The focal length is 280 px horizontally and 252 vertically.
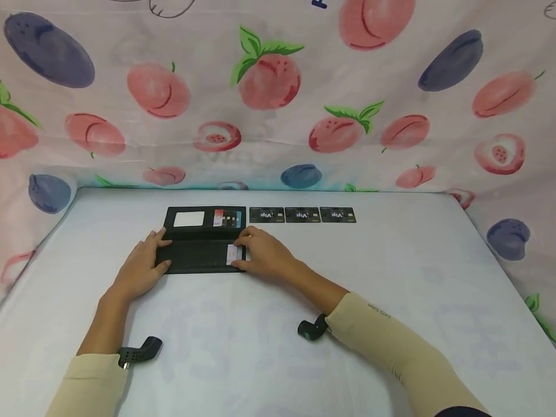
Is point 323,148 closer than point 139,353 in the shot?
No

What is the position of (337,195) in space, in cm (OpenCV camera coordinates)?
(15.9, -3.9, 74.7)

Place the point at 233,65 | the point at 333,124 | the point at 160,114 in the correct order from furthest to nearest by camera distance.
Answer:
the point at 333,124 > the point at 160,114 > the point at 233,65

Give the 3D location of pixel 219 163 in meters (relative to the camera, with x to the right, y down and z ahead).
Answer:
(-0.135, -0.114, 0.638)

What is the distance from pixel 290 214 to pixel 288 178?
9.8 centimetres

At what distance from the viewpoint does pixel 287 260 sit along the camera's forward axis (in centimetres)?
50.7

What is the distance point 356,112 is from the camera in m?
0.505

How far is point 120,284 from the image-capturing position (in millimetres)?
466

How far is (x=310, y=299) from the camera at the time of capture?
475 millimetres

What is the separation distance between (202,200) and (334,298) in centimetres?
41.2

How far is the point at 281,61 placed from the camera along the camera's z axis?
439 millimetres

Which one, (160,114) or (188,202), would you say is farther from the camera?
(188,202)

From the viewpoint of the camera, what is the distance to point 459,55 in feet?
1.478

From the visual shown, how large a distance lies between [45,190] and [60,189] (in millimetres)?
42

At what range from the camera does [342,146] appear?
58.7cm

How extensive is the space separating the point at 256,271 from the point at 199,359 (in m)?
0.182

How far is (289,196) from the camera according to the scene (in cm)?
72.9

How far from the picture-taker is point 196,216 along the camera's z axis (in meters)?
0.649

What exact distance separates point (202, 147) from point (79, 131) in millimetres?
217

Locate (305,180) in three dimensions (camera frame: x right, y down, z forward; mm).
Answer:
(69, -78, 700)

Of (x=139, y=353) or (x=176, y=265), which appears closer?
(x=139, y=353)

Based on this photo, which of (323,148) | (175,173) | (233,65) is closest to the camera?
(233,65)

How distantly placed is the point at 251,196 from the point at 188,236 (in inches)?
7.56
